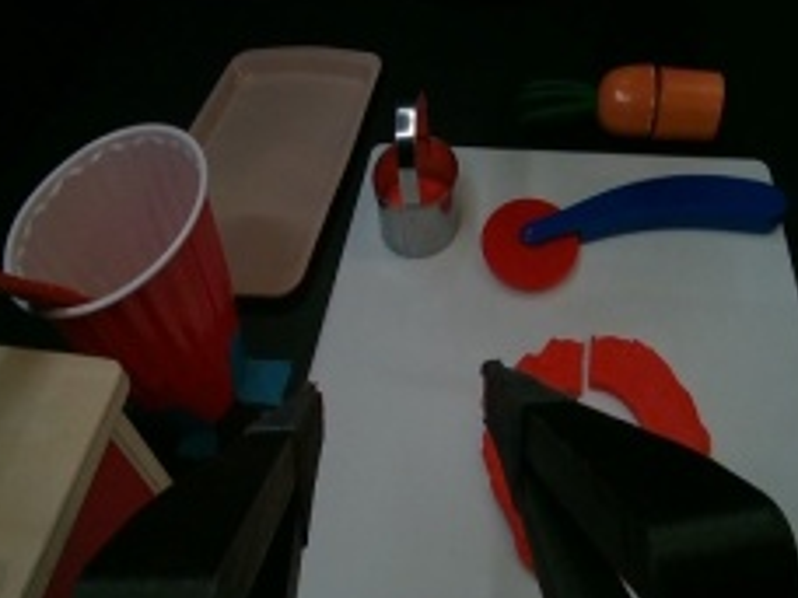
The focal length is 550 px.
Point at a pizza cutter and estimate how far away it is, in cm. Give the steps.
Position in the image: (526, 243)
Edges: (483, 251), (784, 204)
Apparent size = sqrt((784 - 483)^2 + (251 - 204)^2) = 305 px
True size: about 17.9 cm
Distance = focal length * true size / apparent size = 550 * 17.9 / 305 = 32.3 cm
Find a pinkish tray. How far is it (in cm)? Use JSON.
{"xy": [278, 131], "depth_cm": 45.7}
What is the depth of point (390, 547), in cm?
27.1
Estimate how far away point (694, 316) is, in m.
0.308
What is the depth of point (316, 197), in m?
0.405
